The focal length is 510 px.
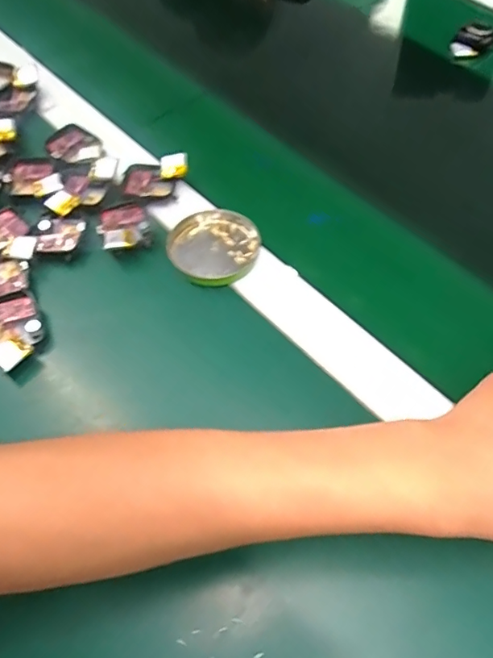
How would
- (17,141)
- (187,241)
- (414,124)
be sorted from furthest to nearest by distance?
(414,124), (17,141), (187,241)

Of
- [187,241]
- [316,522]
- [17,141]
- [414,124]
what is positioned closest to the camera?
[316,522]

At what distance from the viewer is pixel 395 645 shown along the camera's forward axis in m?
0.244

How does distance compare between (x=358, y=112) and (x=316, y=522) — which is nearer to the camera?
(x=316, y=522)

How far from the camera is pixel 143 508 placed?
190 millimetres

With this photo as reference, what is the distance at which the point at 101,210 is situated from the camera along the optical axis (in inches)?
15.65

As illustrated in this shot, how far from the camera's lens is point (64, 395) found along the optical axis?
32.9 cm

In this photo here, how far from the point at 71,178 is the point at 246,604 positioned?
333 mm

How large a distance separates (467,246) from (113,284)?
2.227 ft

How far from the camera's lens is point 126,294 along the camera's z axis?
1.189 feet

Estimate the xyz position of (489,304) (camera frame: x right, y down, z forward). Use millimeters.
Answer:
(255, -25, 543)

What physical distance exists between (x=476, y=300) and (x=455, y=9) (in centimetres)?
35.7

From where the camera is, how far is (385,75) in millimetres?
730

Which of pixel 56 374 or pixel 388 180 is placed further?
pixel 388 180

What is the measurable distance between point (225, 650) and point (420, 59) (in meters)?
0.727

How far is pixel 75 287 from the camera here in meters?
0.368

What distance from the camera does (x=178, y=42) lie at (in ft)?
4.084

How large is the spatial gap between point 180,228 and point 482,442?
0.258 meters

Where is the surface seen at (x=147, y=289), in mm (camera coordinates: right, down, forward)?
(-70, -27, 366)

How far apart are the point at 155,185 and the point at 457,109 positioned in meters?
0.529

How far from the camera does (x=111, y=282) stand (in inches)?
14.37

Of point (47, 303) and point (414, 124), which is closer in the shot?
point (47, 303)

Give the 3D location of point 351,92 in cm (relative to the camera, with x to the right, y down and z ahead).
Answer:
(15.1, -33.8, 76.9)
